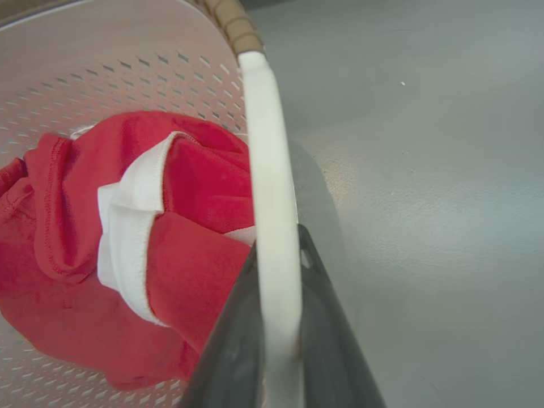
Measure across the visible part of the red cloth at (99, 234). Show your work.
Physical size ≈ 19.8 cm
Edges: (45, 353), (157, 112)
Apparent size = √((157 - 45)² + (353 - 112)²) = 266 px
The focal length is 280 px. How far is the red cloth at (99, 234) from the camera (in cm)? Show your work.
Depth = focal length × physical size / apparent size = 280 × 19.8 / 266 = 20.8 cm
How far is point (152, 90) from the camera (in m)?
0.190
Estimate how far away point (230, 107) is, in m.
0.193
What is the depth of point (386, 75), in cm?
23.9
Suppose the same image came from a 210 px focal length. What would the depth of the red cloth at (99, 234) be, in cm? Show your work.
Depth = focal length × physical size / apparent size = 210 × 19.8 / 266 = 15.6 cm
